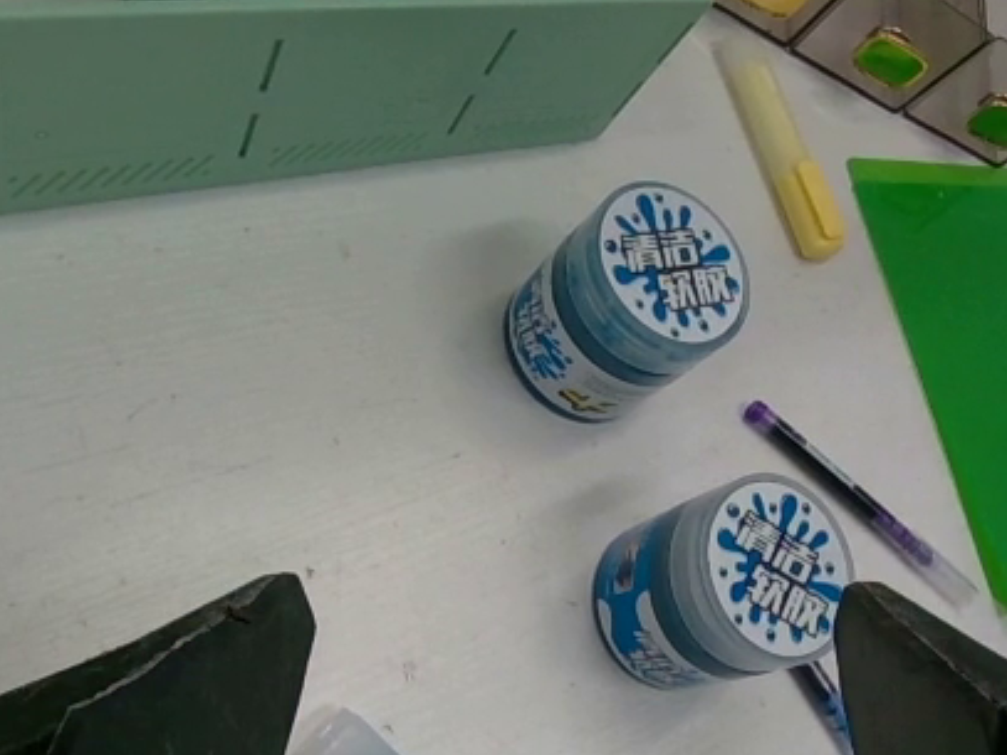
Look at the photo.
### Toward the purple pen located at (943, 575): does the blue-white jar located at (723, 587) go closer to the camera or farther from the camera?
Farther

### in the frame, does the purple pen located at (943, 575) sit left or right of the blue-white jar?
Right

### In camera-relative terms, what left/right, up/down and forward/back movement carries the blue-white jar located at (723, 587) to the position of the blue pen located at (815, 691)? Measure in millimetres.
49 mm right / 51 mm down / 91 mm forward

### To put the purple pen located at (943, 575) at the blue pen located at (815, 691), which way in the frame must it move? Answer with up or down.
Down

